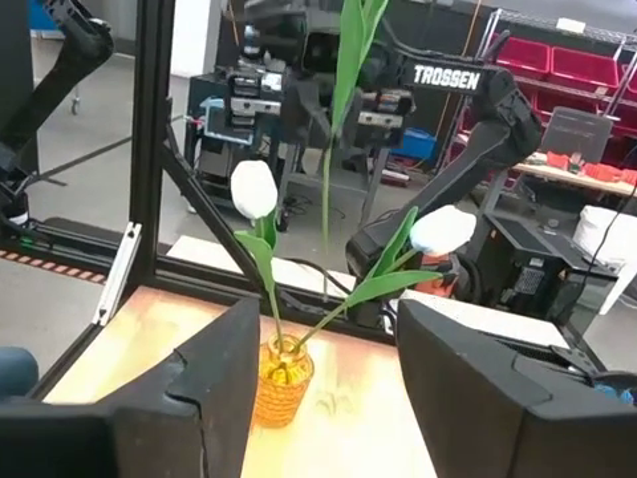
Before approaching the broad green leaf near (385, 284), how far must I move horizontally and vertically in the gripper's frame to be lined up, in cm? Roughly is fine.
7 cm right / 11 cm down

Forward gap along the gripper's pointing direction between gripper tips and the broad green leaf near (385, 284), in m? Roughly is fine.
0.23 m

